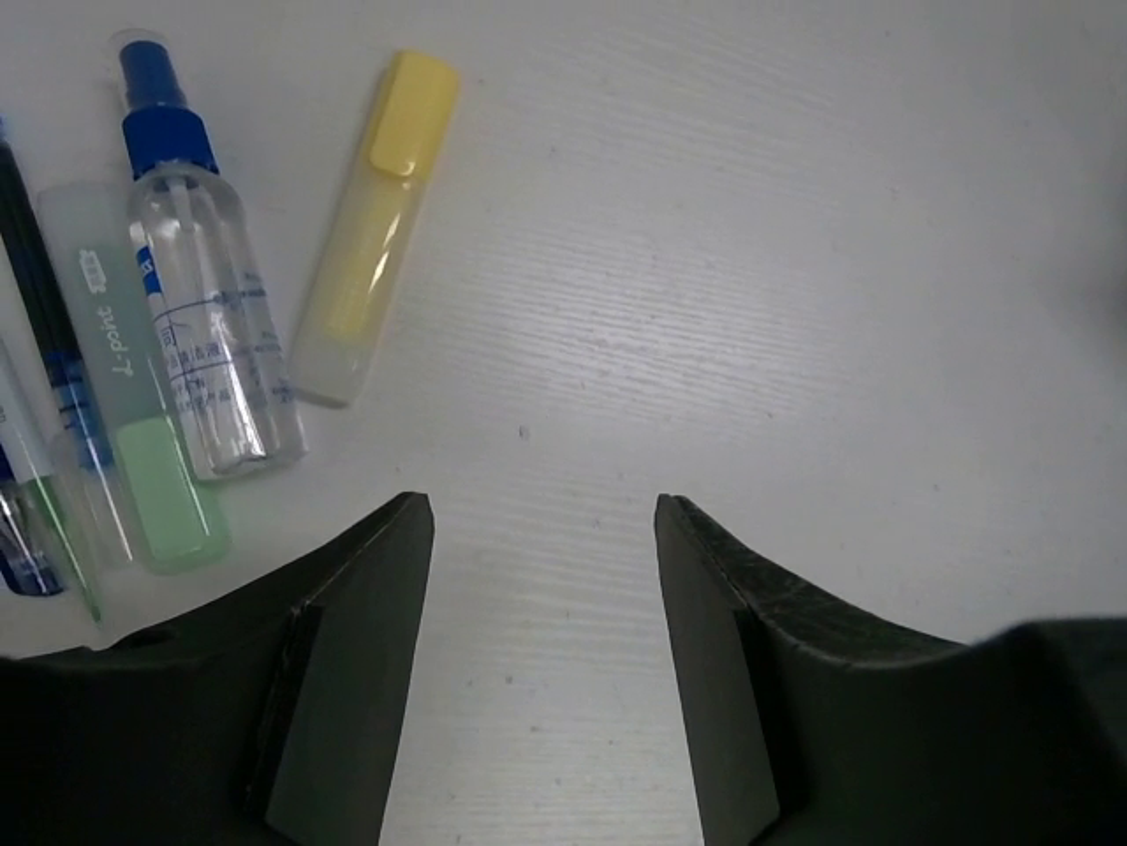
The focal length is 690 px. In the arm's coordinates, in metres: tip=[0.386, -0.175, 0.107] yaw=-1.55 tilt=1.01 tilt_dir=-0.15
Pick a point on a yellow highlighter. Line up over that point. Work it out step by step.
Yellow highlighter: pixel (374, 230)
Where the gripper would land: (482, 504)
Gap right in the image: about -0.037 m
Gap up in the image: about 0.088 m
Image right, in the arm's axes = (cos(yaw), sin(yaw)) = (cos(-1.55), sin(-1.55)) = (0.021, -1.000)
Image up, in the arm's axes = (-sin(yaw), cos(yaw)) = (1.000, 0.021)
Move = gap right * image right + gap up * image up = -0.037 * (0.021, -1.000) + 0.088 * (1.000, 0.021) = (0.087, 0.039) m
Target = tip + move = (0.386, -0.175) + (0.087, 0.039) = (0.473, -0.136) m
Length of the move = sqrt(0.087^2 + 0.039^2) = 0.095 m
Lined up already (within 0.02 m)? 0.095 >= 0.02, so no
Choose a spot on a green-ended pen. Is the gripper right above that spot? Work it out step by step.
Green-ended pen: pixel (150, 478)
Where the gripper would land: (482, 504)
Gap right in the image: about -0.099 m
Gap up in the image: about 0.008 m
Image right, in the arm's axes = (cos(yaw), sin(yaw)) = (cos(-1.55), sin(-1.55)) = (0.021, -1.000)
Image up, in the arm's axes = (-sin(yaw), cos(yaw)) = (1.000, 0.021)
Move = gap right * image right + gap up * image up = -0.099 * (0.021, -1.000) + 0.008 * (1.000, 0.021) = (0.006, 0.099) m
Target = tip + move = (0.386, -0.175) + (0.006, 0.099) = (0.392, -0.076) m
Length of the move = sqrt(0.006^2 + 0.099^2) = 0.099 m
Lined up (within 0.02 m)? 0.099 >= 0.02, so no
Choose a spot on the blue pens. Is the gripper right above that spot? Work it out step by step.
Blue pens: pixel (76, 409)
Where the gripper would land: (482, 504)
Gap right in the image: about -0.121 m
Gap up in the image: about 0.029 m
Image right, in the arm's axes = (cos(yaw), sin(yaw)) = (cos(-1.55), sin(-1.55)) = (0.021, -1.000)
Image up, in the arm's axes = (-sin(yaw), cos(yaw)) = (1.000, 0.021)
Move = gap right * image right + gap up * image up = -0.121 * (0.021, -1.000) + 0.029 * (1.000, 0.021) = (0.026, 0.122) m
Target = tip + move = (0.386, -0.175) + (0.026, 0.122) = (0.412, -0.053) m
Length of the move = sqrt(0.026^2 + 0.122^2) = 0.125 m
Lined up (within 0.02 m)? 0.125 >= 0.02, so no
